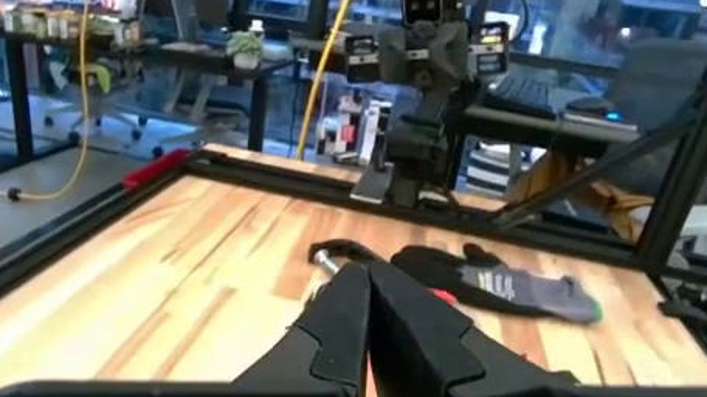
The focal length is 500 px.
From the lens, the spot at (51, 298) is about 47.6 centimeters away.
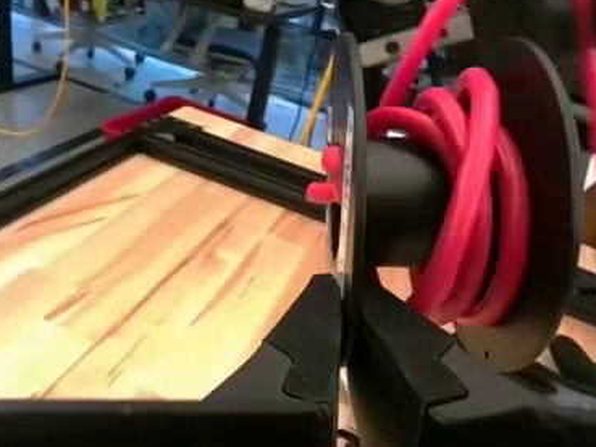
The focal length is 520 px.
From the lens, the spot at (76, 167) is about 51.2 centimeters away.
